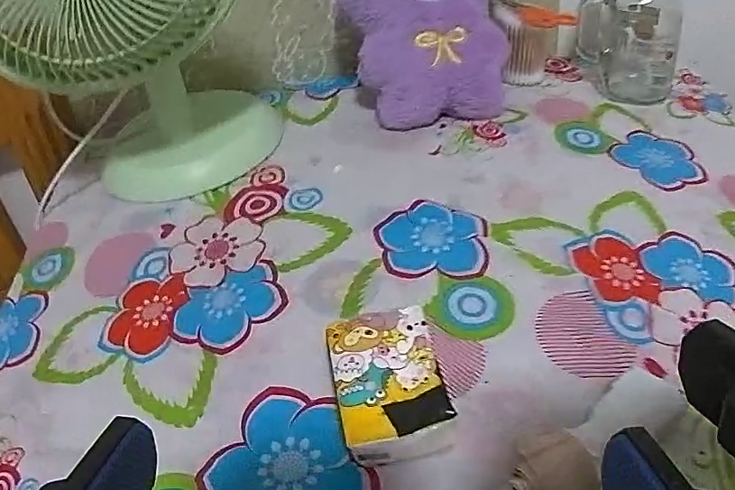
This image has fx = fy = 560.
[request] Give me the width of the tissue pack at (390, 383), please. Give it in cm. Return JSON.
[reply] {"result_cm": 5.1}
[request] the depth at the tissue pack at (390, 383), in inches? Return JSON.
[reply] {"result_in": 10.0}
